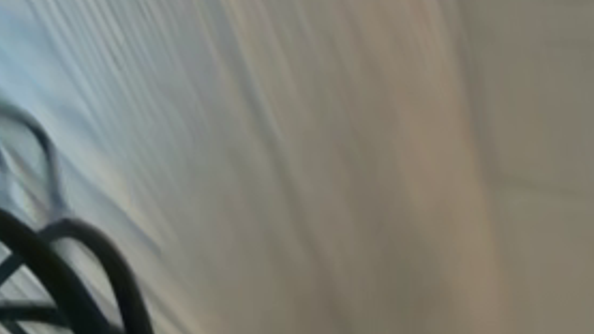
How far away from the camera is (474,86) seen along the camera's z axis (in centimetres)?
52.1

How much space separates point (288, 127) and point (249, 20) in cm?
6.7

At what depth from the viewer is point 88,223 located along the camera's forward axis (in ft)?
1.125

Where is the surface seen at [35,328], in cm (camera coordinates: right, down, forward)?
(-13.3, 8.1, 33.3)

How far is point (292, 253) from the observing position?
1.449 ft

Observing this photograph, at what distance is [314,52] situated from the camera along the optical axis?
0.418 metres

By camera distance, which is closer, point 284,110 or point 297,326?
point 284,110

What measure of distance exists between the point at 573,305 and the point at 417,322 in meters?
0.130

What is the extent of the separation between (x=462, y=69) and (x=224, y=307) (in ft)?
0.772

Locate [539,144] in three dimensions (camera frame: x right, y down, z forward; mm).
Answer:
(163, -13, 510)

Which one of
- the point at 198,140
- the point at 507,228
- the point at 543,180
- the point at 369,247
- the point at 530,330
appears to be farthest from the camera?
the point at 530,330

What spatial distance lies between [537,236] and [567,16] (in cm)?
18.7

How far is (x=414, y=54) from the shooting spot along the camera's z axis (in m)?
0.475

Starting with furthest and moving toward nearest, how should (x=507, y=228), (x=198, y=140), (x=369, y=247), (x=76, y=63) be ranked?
(x=507, y=228) > (x=369, y=247) > (x=198, y=140) > (x=76, y=63)

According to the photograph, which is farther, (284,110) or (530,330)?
(530,330)

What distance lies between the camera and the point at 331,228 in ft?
1.506

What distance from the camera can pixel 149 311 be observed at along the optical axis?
377 mm

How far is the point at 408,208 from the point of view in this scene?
1.658ft

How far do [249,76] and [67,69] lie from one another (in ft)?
0.352

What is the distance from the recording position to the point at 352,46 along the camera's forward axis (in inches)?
17.20

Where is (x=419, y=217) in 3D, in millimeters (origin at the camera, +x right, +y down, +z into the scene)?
(86, 37, 516)

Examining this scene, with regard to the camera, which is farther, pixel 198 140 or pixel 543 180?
pixel 543 180

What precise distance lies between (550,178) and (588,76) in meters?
0.092
